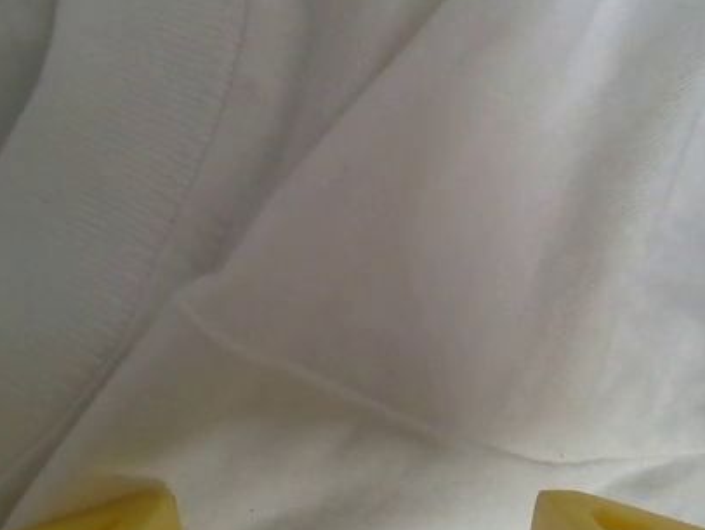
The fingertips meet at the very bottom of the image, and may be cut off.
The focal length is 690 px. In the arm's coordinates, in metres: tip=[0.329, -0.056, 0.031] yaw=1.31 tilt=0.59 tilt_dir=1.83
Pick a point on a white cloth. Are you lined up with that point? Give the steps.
White cloth: pixel (492, 91)
Where the gripper would land: (318, 492)
Error right in the picture ≈ 0.031 m
Error up in the picture ≈ 0.059 m
Picture right, in the arm's axes = (cos(yaw), sin(yaw)) = (cos(1.31), sin(1.31)) = (0.258, 0.966)
Picture up, in the arm's axes = (-sin(yaw), cos(yaw)) = (-0.966, 0.258)
Move = error right * picture right + error up * picture up = 0.031 * (0.258, 0.966) + 0.059 * (-0.966, 0.258) = (-0.049, 0.045) m
Target = tip + move = (0.329, -0.056) + (-0.049, 0.045) = (0.280, -0.011) m
Distance to move = sqrt((-0.049)^2 + 0.045^2) = 0.067 m
Lined up (within 0.02 m)? 0.067 >= 0.02, so no
